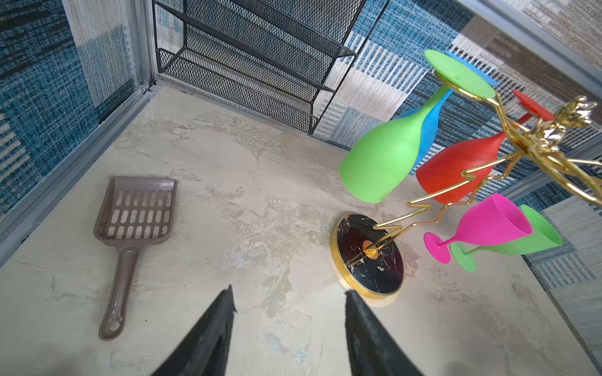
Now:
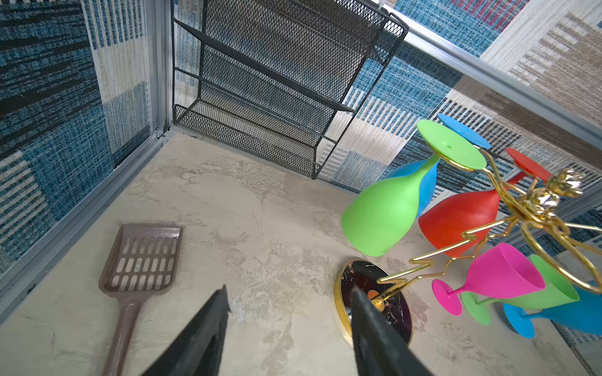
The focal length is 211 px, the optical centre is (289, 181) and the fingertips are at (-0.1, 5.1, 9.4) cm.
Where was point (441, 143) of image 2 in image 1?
[449, 74]
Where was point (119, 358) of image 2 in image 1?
[121, 300]
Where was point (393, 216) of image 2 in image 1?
[394, 159]
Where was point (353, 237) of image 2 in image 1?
[351, 183]
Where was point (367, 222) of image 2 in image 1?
[367, 167]
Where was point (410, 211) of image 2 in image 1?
[411, 153]
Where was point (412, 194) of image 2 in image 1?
[414, 134]
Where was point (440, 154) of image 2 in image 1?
[448, 82]
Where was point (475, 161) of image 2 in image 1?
[484, 91]
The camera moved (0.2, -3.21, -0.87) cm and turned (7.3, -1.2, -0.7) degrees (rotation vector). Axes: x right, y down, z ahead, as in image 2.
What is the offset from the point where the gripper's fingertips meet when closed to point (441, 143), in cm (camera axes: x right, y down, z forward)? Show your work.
Same point in image 1: (449, 74)
Lens distortion: small, but non-square pixels can throw off triangulation
Depth by eye ≈ 21.3 cm
Right of the camera ≈ 15.5 cm
Down from the camera ≈ -3.6 cm
Offset = (right, down, depth) − fingertips = (15.5, -3.6, 21.3) − (-0.1, 5.1, 9.4) = (15.6, -8.7, 11.9) cm
Is that point where the fingertips would close? no
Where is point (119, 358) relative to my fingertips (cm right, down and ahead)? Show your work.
Same point in image 1: (121, 300)
Lens distortion: small, but non-square pixels can throw off triangulation
Depth by eye ≈ 23.4 cm
Right of the camera ≈ -18.8 cm
Down from the camera ≈ 18.5 cm
Offset = (right, down, depth) − fingertips = (-18.8, 18.5, 23.4) − (-0.1, 5.1, 9.4) = (-18.7, 13.4, 14.0) cm
Is that point where the fingertips would close? no
